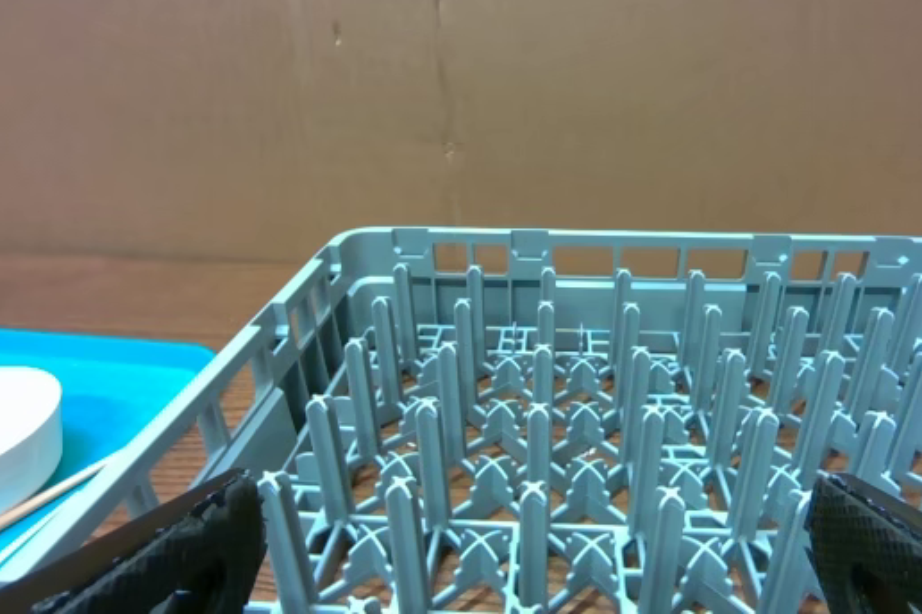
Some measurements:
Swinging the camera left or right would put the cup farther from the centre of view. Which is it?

right

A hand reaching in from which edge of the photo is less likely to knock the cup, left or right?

right

